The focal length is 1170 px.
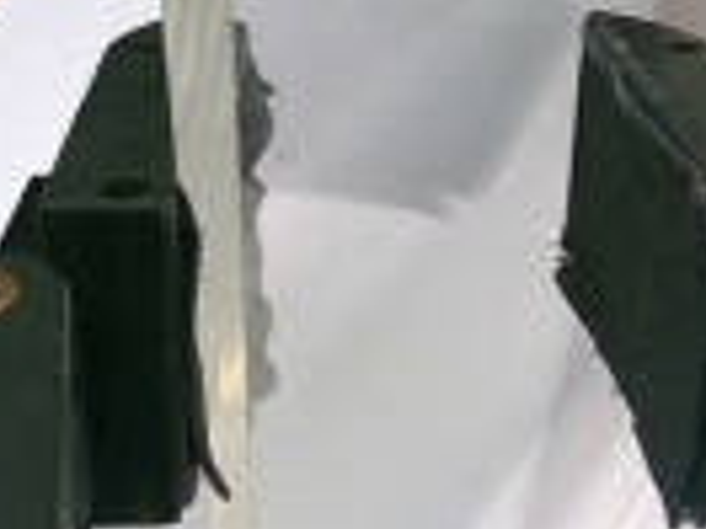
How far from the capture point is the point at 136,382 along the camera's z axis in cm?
8.6

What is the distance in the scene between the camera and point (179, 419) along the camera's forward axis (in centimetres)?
8.7

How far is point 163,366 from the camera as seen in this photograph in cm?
8.5

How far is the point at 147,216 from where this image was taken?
3.19 inches

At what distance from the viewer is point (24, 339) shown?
7.4 centimetres
